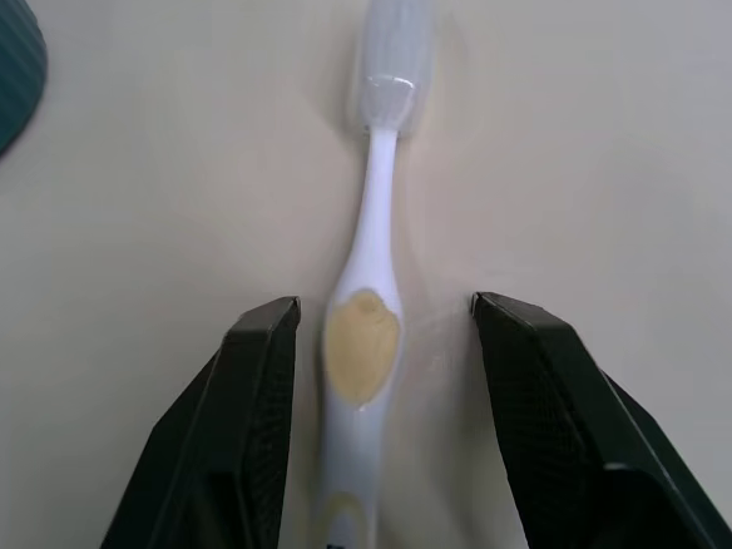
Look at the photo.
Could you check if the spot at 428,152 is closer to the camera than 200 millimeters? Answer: yes
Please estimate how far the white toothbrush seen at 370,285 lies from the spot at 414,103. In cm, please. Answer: 5 centimeters
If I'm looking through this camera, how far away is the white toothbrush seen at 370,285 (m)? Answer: 0.10 meters
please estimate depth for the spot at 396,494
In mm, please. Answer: 94 millimeters
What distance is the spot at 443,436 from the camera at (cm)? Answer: 10 centimeters
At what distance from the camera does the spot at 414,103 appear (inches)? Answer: 4 inches
